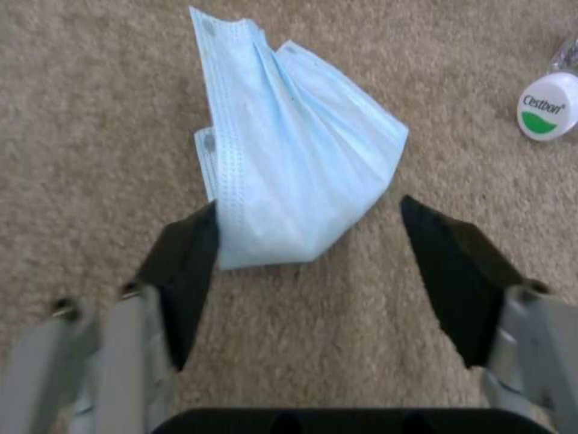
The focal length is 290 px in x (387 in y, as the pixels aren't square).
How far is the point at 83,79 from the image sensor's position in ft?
0.44

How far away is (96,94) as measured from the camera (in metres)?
0.13

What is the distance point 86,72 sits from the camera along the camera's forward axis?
0.447ft

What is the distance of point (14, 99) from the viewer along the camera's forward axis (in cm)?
12.5

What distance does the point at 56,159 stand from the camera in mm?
122

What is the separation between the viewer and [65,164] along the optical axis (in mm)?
122

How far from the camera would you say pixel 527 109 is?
18.6 centimetres

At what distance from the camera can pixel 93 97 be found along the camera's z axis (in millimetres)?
133

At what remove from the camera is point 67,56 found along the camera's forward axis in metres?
0.14
